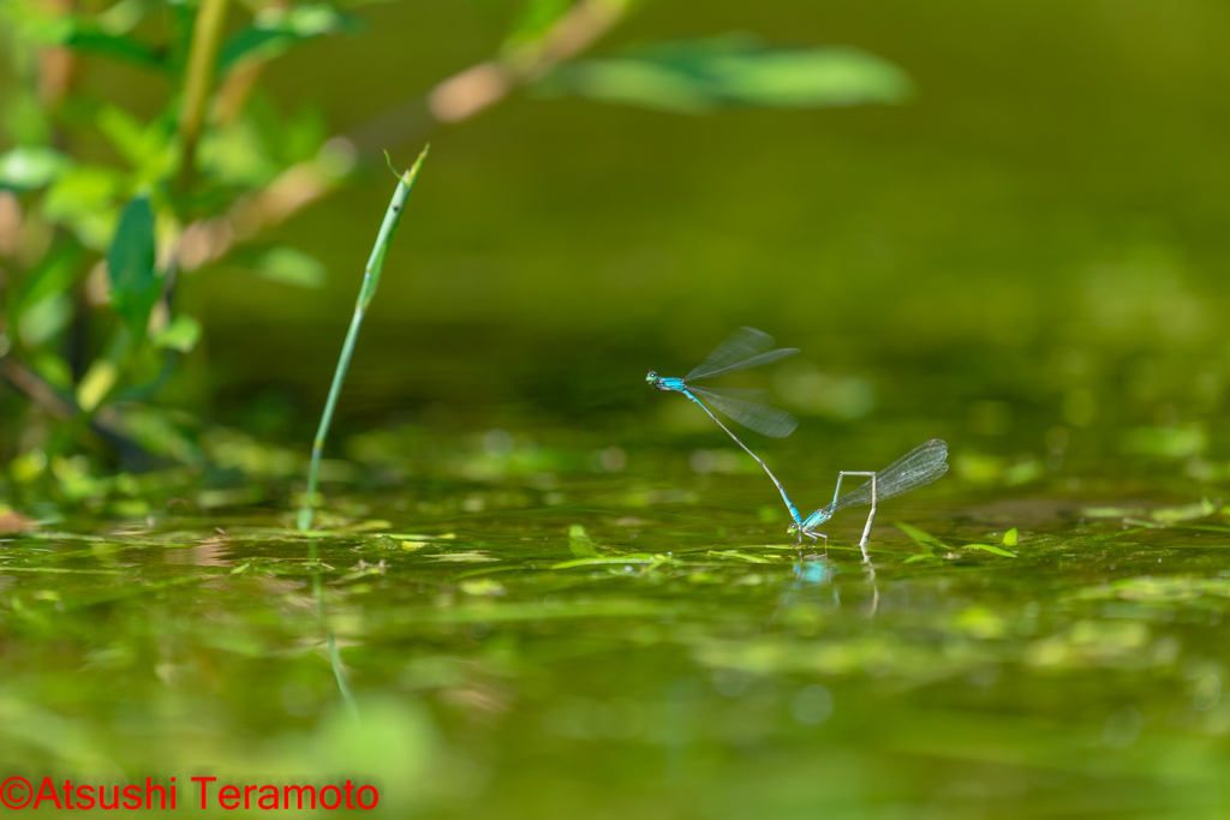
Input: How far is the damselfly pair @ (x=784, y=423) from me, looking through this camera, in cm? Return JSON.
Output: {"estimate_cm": 34}
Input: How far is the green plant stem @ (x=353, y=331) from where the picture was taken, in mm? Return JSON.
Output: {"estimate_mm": 277}
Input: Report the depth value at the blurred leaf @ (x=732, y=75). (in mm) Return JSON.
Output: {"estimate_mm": 350}
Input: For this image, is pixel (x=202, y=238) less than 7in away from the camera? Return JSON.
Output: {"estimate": false}
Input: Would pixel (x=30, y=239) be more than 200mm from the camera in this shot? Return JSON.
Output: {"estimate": true}
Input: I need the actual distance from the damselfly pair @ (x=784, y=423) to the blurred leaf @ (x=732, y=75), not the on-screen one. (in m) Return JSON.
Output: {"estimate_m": 0.06}
